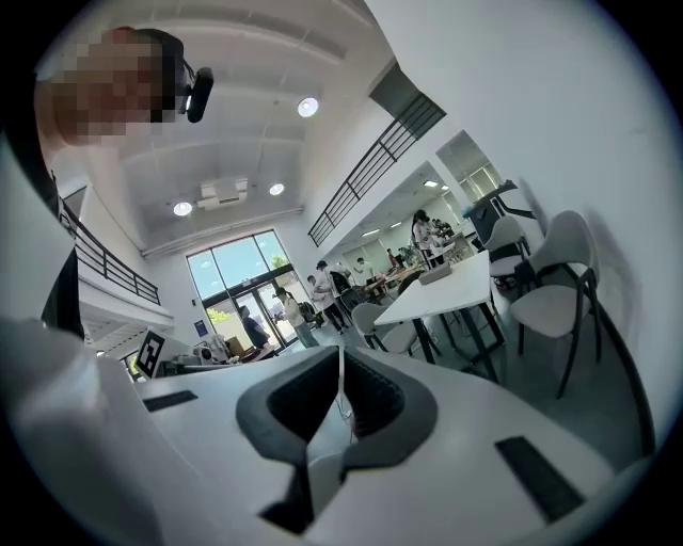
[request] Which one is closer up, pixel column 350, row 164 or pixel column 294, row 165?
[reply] pixel column 350, row 164
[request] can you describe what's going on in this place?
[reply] it's a bright, high-ceilinged indoor space with white walls, tables and chairs, seen through a fisheye lens. several people are standing around in the background near the glass doors and work areas. a dark gripper is in the foreground, and someone with a blurred face is close to the camera at the upper left.
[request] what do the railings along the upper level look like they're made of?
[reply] they look like they're made of dark painted metal.
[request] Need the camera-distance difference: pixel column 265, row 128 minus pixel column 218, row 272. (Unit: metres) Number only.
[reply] -1.25
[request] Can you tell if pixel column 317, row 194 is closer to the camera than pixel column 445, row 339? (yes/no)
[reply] no
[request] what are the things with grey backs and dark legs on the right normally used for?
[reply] sitting on
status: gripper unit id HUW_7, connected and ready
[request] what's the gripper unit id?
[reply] HUW_7
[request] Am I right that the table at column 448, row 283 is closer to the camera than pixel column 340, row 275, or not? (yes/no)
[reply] yes
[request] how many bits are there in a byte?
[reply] eight bits
